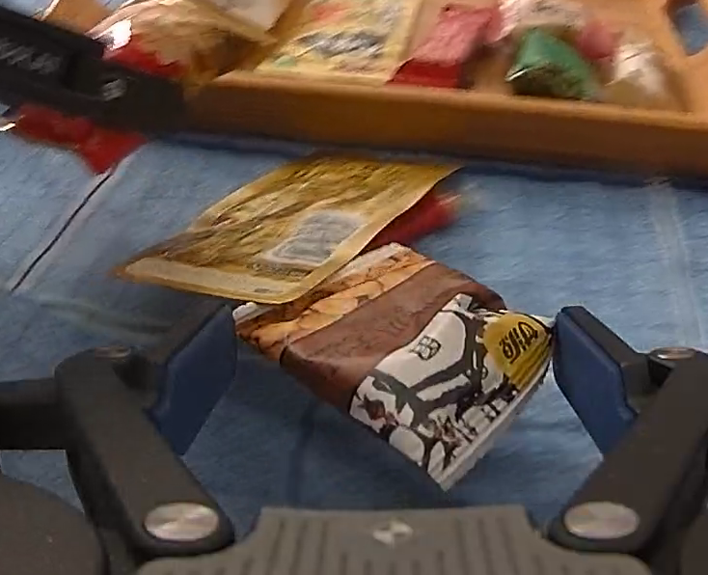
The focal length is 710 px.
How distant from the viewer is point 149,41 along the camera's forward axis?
0.217 m

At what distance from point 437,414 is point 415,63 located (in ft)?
0.725

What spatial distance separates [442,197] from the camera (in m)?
0.250

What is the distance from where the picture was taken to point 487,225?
250 mm

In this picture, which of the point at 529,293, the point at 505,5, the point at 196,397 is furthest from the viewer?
the point at 505,5

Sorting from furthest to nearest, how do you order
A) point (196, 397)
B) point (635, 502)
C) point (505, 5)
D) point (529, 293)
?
point (505, 5) > point (529, 293) > point (196, 397) > point (635, 502)

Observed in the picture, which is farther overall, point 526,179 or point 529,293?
point 526,179

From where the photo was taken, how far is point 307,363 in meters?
0.134

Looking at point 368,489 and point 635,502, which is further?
point 368,489

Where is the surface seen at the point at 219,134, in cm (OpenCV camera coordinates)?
(-5.8, -6.4, 30.0)

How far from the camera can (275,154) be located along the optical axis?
286mm

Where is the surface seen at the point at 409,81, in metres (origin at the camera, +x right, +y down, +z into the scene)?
(0.024, -0.090, 0.307)

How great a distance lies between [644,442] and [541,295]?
15.3 cm

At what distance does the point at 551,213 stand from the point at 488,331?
0.442 feet

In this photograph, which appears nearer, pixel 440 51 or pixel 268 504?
pixel 268 504

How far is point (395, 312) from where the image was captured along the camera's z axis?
0.465 ft

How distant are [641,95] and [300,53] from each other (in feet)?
0.527

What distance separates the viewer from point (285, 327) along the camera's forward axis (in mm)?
145

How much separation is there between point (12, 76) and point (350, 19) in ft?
0.846

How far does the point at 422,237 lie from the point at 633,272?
73mm

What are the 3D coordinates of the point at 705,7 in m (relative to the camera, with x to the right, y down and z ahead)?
(0.192, -0.145, 0.336)

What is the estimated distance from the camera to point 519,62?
11.55 inches

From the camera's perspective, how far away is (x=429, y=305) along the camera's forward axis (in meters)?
0.141
